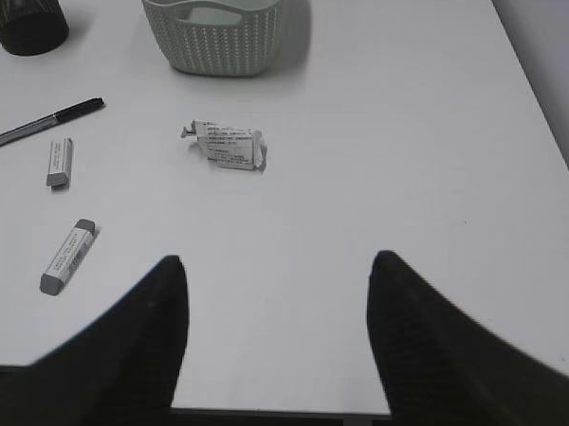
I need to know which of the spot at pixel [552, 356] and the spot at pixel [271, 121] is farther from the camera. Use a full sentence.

Between the spot at pixel [271, 121] and the spot at pixel [552, 356], the one that lies farther from the camera is the spot at pixel [271, 121].

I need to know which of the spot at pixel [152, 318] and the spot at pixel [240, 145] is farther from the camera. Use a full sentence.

Between the spot at pixel [240, 145] and the spot at pixel [152, 318], the one that lies farther from the camera is the spot at pixel [240, 145].

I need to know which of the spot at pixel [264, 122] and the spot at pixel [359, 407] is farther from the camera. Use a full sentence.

Between the spot at pixel [359, 407] and the spot at pixel [264, 122], the one that lies farther from the camera is the spot at pixel [264, 122].

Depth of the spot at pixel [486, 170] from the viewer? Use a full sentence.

The z-distance from the camera to the spot at pixel [486, 170] is 17.7 inches.

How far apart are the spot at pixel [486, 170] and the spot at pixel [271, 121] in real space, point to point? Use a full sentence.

The estimated distance from the spot at pixel [271, 121] to the spot at pixel [486, 170] is 8.6 inches.

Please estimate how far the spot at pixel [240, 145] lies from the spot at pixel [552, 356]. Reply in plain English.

Straight-line distance, the spot at pixel [240, 145] to the spot at pixel [552, 356]: 11.8 inches.

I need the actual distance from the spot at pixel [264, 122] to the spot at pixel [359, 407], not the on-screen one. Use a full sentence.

The distance from the spot at pixel [264, 122] to the spot at pixel [359, 407] is 11.3 inches.

